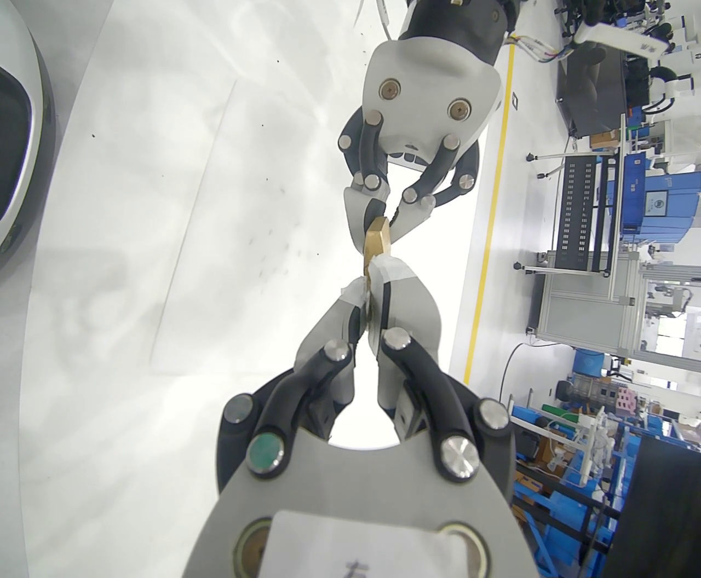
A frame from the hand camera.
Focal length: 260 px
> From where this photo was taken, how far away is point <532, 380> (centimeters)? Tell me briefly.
Point <532, 380> is at a depth of 321.1 cm.
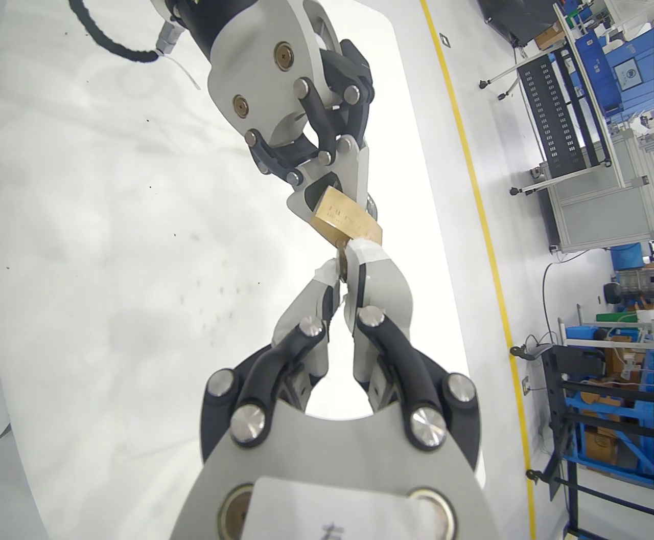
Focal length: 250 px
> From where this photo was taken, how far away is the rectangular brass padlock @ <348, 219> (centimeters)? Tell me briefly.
The rectangular brass padlock @ <348, 219> is at a depth of 13.7 cm.
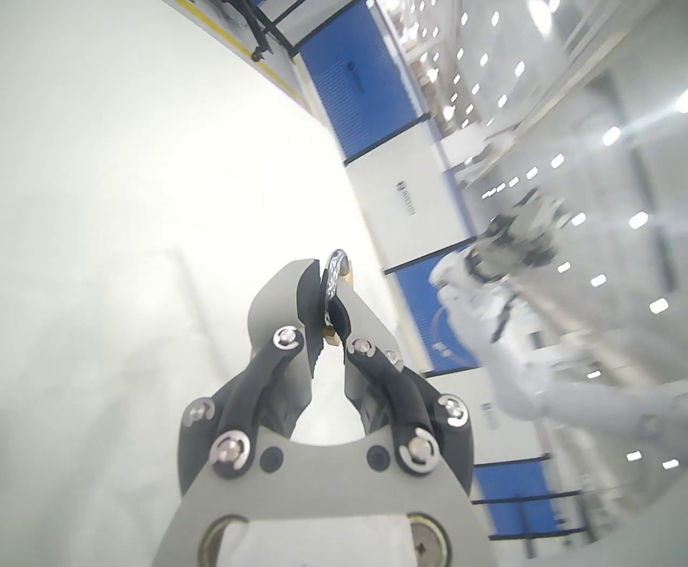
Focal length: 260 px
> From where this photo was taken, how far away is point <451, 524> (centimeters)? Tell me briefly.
Point <451, 524> is at a depth of 5.3 cm.
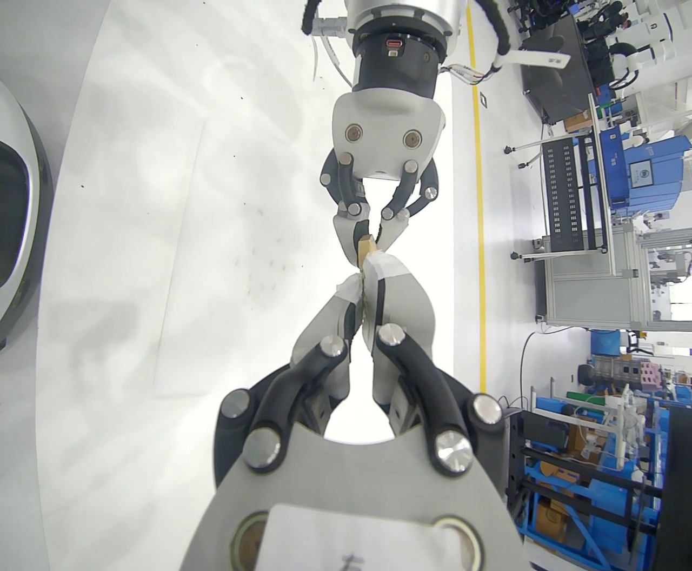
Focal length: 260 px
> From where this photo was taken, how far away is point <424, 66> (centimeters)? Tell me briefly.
Point <424, 66> is at a depth of 17.5 cm.
